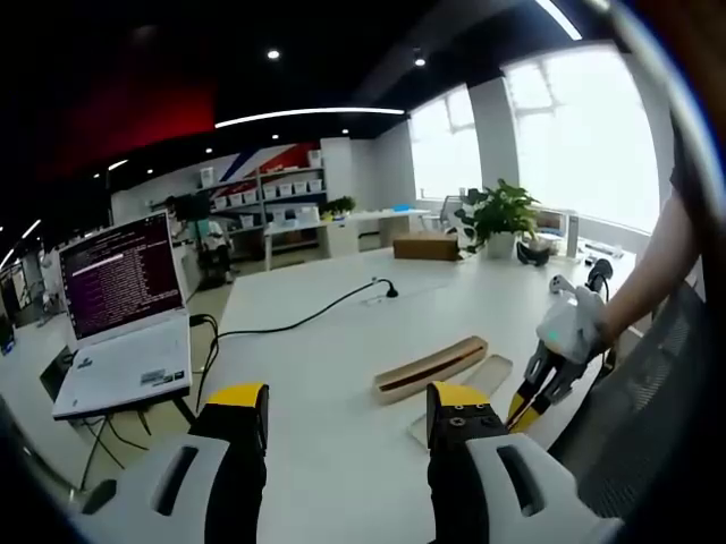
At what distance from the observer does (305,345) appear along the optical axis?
1.747ft

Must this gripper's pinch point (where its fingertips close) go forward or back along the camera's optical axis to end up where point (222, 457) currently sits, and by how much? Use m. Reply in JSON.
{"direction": "back", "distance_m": 0.076}

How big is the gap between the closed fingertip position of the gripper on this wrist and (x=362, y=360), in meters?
0.359

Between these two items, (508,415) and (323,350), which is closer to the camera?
(508,415)

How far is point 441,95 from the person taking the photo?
3.127 m

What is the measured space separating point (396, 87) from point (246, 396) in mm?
4620

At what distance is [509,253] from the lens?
38.06 inches

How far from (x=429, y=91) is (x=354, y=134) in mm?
2762

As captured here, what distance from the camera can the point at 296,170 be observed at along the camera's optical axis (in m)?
5.305

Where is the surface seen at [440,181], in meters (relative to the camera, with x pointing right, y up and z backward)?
(1.502, 1.684, -3.873)

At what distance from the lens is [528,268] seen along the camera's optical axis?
825mm

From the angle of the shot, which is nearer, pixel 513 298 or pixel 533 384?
pixel 533 384

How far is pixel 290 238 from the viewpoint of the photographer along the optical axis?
5297 mm

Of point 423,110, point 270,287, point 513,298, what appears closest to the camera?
point 513,298

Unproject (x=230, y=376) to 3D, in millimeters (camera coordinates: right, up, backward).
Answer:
(-266, -213, -427)

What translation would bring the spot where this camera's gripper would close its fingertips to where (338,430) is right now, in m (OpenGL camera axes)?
(-0.024, -0.179, -0.181)

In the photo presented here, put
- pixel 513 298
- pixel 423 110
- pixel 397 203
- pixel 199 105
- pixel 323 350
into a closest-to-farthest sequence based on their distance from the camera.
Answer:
pixel 323 350 < pixel 513 298 < pixel 199 105 < pixel 423 110 < pixel 397 203

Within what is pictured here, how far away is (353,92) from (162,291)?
448.8 cm

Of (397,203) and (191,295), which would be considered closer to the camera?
(191,295)

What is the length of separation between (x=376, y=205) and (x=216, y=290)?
4.441 metres

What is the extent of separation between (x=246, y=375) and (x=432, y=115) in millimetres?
4705

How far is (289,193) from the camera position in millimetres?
5257

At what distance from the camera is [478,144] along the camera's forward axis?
8.852 ft

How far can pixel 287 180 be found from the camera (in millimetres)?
5349

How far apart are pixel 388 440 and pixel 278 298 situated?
0.646 m

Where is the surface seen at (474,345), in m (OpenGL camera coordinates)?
(0.235, -0.136, -0.422)

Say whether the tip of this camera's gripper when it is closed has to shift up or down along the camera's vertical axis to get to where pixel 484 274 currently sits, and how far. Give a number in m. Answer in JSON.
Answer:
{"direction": "up", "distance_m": 0.056}
